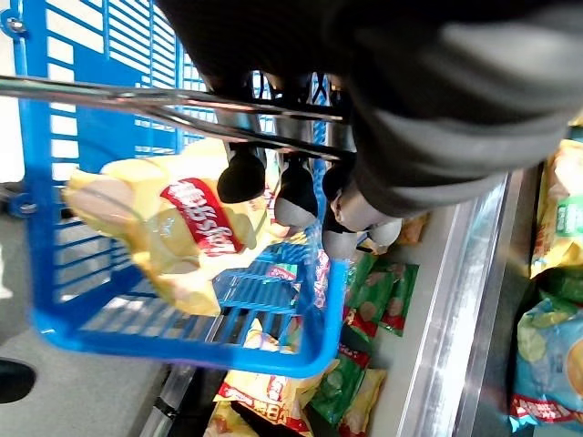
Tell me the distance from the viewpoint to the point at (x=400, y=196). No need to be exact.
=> Depth: 3 inches.
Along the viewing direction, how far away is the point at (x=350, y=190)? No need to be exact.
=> Somewhere near 4 inches.
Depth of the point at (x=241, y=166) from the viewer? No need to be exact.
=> I'd say 5 inches.
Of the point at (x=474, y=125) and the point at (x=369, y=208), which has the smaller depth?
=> Going with the point at (x=474, y=125).
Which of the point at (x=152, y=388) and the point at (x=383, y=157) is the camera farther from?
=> The point at (x=152, y=388), it's more distant.
